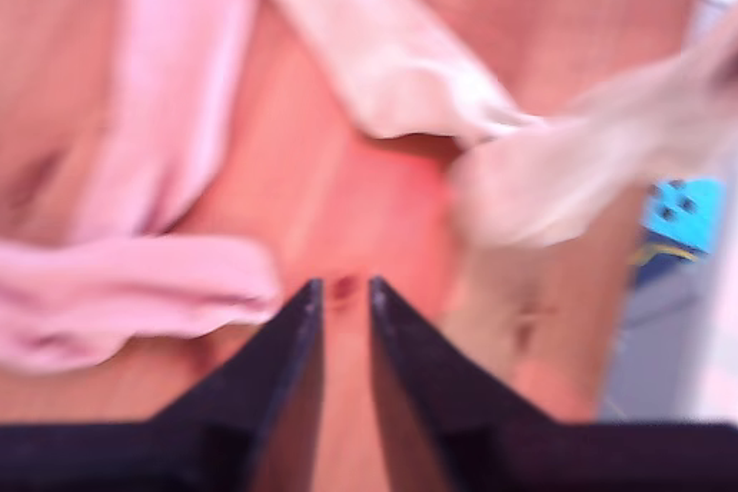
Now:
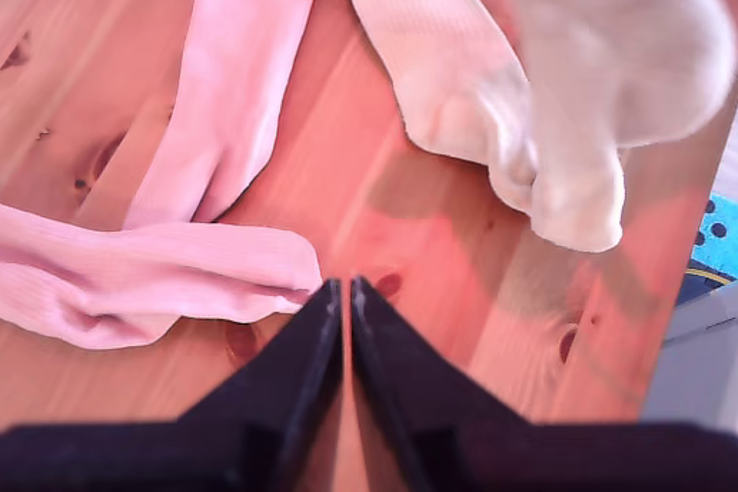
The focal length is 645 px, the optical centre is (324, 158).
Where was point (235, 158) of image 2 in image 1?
[180, 167]
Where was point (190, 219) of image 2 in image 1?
[139, 232]
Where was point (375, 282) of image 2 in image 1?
[329, 282]
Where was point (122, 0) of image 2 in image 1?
[54, 11]
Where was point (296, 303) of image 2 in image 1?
[250, 313]
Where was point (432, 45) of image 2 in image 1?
[372, 39]
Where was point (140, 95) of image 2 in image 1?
[79, 108]
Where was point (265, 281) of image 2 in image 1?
[216, 292]
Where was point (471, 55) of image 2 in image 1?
[411, 47]
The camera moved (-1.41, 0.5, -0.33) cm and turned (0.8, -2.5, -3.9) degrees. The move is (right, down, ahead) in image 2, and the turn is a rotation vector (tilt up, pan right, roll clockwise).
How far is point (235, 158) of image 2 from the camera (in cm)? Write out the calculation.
Match in image 1: (180, 167)
Lens distortion: small
Without the rotation = (180, 167) rotated by (-0.8, 2.5, 3.9) degrees = (209, 167)
Disparity in x = 209 - 235 = -26 px
Pixels from centre = 209 - 324 = -115 px
Depth = (focal length * move right - pixels from centre * move ahead) / disparity = (645 * (-1.41) - (-115) * (-0.33)) / (-26) = (-909.45 - 37.95) / (-26) = -947.4 / (-26) = 36.4 cm
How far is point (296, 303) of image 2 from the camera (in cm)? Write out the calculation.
Match in image 1: (250, 313)
Lens distortion: small
Without the rotation = (250, 313) rotated by (-0.8, 2.5, 3.9) degrees = (268, 317)
Disparity in x = 268 - 296 = -28 px
Pixels from centre = 268 - 324 = -56 px
Depth = (focal length * move right - pixels from centre * move ahead) / disparity = (645 * (-1.41) - (-56) * (-0.33)) / (-28) = (-909.45 - 18.48) / (-28) = -927.93 / (-28) = 33.1 cm
